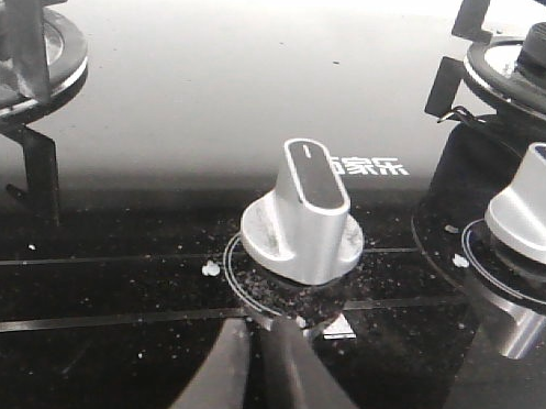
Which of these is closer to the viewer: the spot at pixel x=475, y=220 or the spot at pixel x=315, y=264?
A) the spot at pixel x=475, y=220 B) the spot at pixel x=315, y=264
B

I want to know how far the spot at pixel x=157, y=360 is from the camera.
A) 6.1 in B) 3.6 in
A

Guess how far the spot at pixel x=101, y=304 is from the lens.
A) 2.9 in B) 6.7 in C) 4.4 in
B

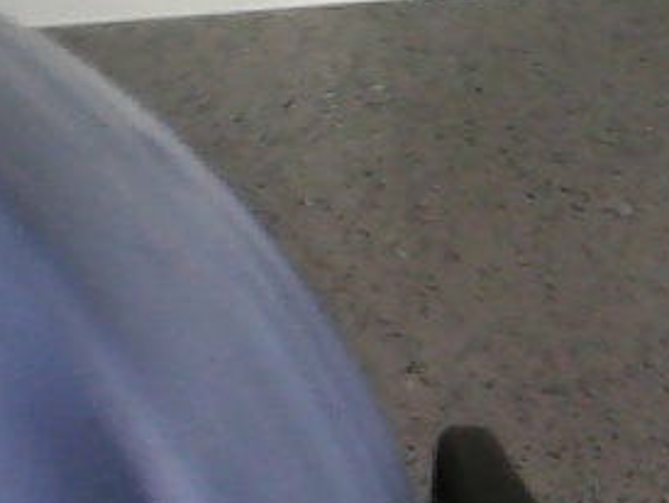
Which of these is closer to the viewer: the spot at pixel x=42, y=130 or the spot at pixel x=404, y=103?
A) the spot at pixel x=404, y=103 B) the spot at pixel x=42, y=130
B

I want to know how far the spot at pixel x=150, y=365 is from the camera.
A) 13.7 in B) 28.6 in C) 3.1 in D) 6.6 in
C

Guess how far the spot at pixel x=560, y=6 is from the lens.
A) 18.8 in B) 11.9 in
A

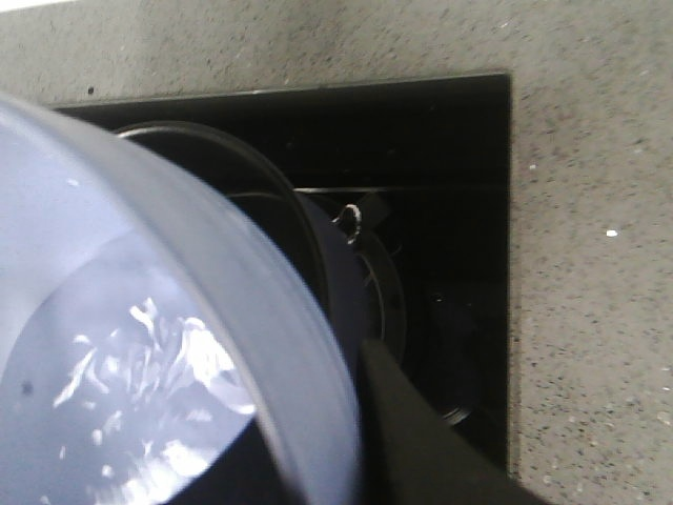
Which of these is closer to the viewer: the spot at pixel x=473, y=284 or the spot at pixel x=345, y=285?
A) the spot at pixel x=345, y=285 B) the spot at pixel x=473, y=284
A

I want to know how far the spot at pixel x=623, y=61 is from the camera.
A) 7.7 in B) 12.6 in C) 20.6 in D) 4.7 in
B

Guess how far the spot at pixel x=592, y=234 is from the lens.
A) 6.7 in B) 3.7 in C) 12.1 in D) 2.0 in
C

